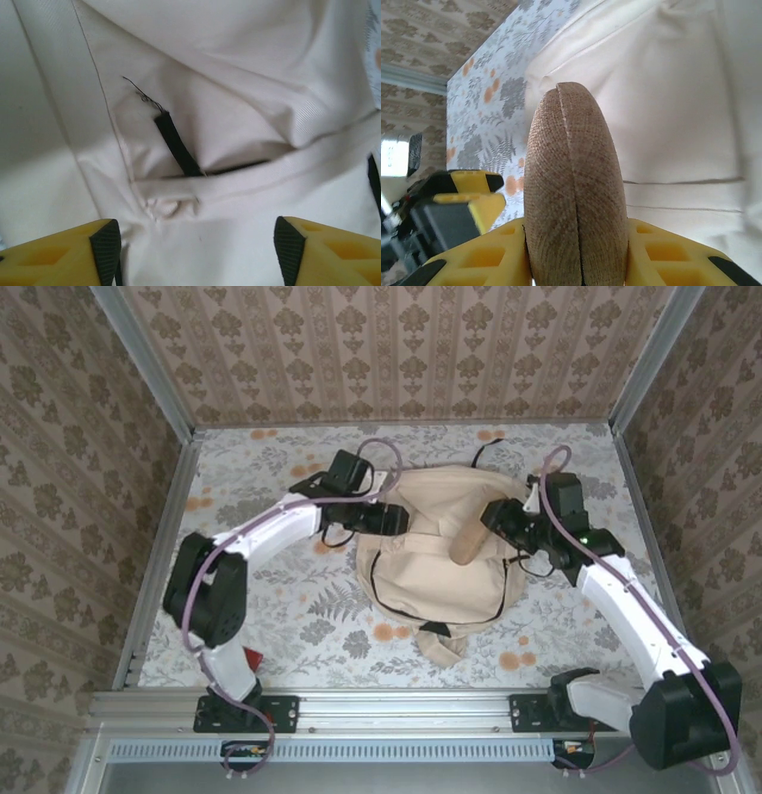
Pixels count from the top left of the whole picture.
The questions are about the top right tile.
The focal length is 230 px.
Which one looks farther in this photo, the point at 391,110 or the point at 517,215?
the point at 391,110

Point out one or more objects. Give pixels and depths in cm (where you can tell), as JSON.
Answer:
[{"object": "tan roll", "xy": [571, 178], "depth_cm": 6.3}, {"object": "bag", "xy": [679, 119]}]

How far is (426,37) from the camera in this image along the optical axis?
2.017 feet

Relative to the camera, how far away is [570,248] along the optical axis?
6.3 cm

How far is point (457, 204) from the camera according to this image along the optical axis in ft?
0.662

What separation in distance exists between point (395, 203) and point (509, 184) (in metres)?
0.252

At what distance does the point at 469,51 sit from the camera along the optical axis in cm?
67.9

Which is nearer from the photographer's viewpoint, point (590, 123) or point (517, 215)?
point (590, 123)

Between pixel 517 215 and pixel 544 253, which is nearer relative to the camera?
pixel 544 253

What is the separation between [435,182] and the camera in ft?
0.915

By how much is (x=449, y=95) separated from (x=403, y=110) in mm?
152

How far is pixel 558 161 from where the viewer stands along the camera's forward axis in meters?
0.064

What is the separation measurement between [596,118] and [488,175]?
260 mm

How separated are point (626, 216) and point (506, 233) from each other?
0.135 ft

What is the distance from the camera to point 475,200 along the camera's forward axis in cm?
21.3

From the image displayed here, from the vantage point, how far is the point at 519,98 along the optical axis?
1.536ft

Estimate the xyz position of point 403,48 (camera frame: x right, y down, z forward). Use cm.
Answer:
(-47.6, -26.3, 64.6)

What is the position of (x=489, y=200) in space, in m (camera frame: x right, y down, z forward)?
(-0.080, 0.054, 0.221)
